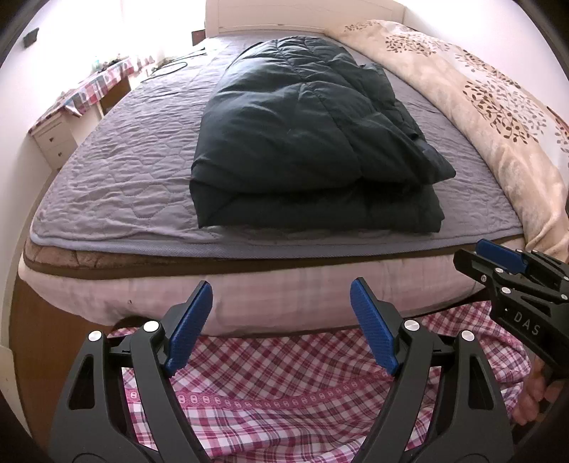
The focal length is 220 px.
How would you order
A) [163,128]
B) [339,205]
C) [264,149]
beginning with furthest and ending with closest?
[163,128]
[339,205]
[264,149]

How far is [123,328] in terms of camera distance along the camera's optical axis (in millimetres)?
184

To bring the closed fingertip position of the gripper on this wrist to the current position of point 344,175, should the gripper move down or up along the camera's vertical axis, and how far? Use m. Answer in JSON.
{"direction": "up", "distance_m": 0.076}

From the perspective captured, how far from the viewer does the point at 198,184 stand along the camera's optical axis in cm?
16.4

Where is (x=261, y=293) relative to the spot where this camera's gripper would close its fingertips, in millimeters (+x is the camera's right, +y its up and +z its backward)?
(-19, -28, -71)

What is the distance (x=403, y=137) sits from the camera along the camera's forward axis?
0.152 meters

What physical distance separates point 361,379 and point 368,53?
4.367 ft

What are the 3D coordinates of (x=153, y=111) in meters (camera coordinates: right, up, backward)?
(-0.286, 0.259, -0.372)

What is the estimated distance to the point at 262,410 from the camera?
15.3 centimetres

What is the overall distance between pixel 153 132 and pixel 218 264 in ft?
0.980

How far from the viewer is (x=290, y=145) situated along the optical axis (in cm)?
15.2

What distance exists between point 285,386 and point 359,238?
18.8 centimetres

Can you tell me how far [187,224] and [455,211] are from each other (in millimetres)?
363

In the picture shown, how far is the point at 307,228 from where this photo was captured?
201mm

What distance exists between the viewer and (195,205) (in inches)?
6.92

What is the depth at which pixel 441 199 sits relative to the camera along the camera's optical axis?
10.30 inches

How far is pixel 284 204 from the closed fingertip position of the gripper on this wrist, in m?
0.078

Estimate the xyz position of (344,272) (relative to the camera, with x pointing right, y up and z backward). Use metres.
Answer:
(0.064, -0.045, -0.209)

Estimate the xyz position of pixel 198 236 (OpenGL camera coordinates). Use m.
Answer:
(-0.084, -0.009, -0.207)

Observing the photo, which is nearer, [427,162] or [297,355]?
[427,162]

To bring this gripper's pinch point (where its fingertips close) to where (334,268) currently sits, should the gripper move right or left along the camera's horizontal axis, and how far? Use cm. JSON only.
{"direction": "right", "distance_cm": 5.3}

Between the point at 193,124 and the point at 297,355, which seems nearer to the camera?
the point at 297,355

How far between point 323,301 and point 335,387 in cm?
12.2

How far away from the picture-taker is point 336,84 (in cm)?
17.6

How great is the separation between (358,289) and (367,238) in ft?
0.403

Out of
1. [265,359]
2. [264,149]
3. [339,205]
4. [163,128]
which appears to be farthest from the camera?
[163,128]

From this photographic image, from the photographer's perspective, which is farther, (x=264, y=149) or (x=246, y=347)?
(x=246, y=347)
